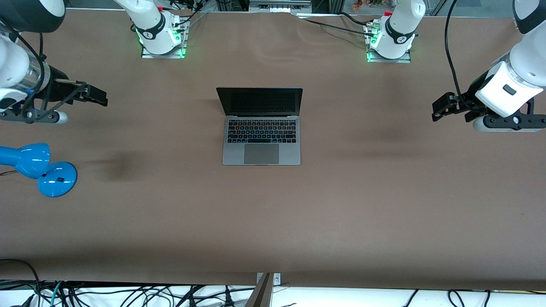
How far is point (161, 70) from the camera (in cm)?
123.1
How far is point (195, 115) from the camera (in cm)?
116.2
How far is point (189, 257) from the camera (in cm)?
98.0
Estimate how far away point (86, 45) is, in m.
1.278
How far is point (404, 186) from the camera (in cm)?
106.6
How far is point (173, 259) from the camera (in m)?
0.979
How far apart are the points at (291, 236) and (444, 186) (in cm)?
62.0
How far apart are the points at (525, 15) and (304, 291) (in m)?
0.909
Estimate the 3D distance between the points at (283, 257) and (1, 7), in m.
0.929
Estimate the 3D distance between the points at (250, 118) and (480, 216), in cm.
95.2
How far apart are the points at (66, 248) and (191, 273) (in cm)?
46.0
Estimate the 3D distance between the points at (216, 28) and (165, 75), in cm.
33.0
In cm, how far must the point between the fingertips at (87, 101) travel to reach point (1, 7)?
32.2
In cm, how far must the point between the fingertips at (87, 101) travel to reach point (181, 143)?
41.8
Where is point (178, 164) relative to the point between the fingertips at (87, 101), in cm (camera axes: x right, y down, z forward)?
11.4, 18.0, 36.1
